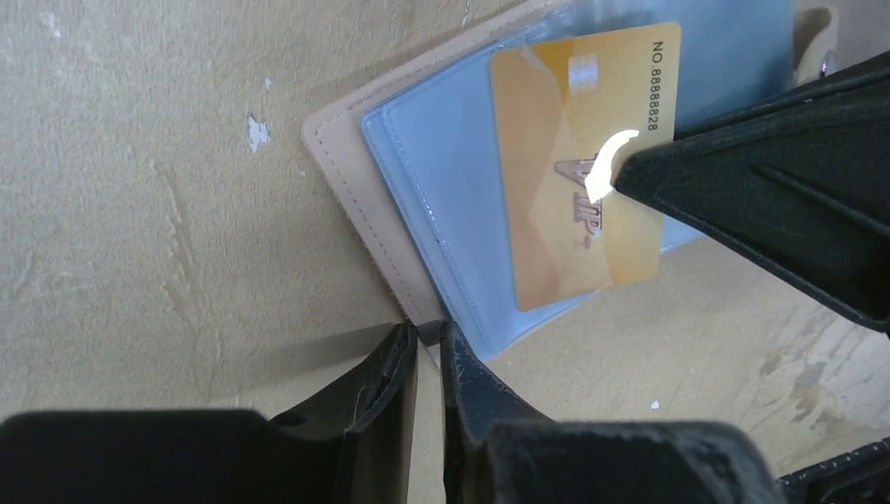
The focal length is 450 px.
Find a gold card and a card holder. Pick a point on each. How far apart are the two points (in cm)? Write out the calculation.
Gold card: pixel (585, 88), depth ≈ 12.9 cm
Card holder: pixel (430, 131), depth ≈ 12.7 cm
Offset in the image plane ≈ 4.6 cm
Depth offset = 12.9 - 12.7 = 0.2 cm
Straight-line distance = √(offset in the image plane² + depth offset²) = √(4.6² + 0.2²) = 4.6 cm
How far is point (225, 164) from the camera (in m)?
0.114
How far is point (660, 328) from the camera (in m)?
0.199
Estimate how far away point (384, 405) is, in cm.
8.0
